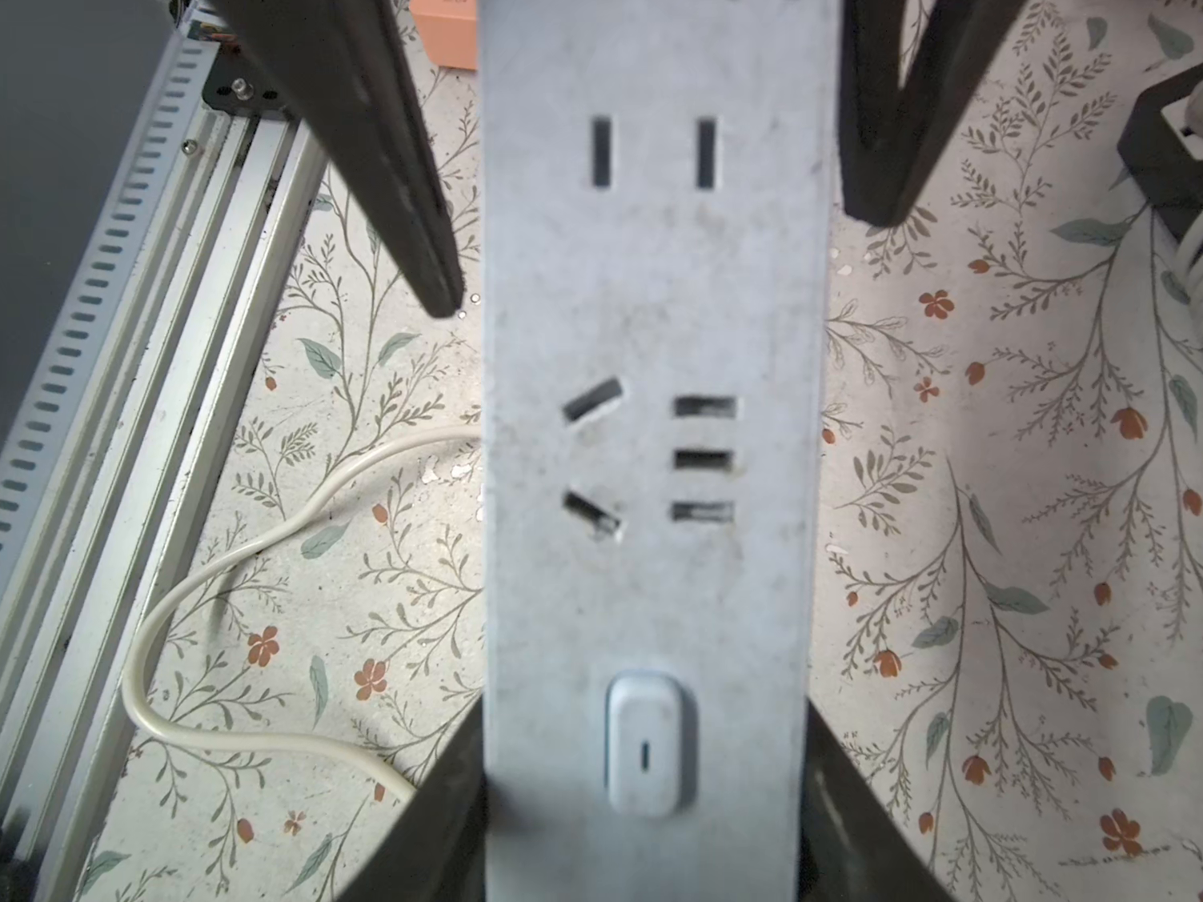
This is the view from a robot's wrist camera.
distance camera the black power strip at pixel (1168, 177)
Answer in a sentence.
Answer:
In this image, the depth of the black power strip at pixel (1168, 177) is roughly 270mm.
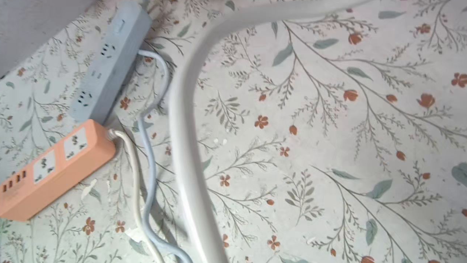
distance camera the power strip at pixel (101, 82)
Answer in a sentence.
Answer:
In this image, the depth of the power strip at pixel (101, 82) is roughly 341mm.
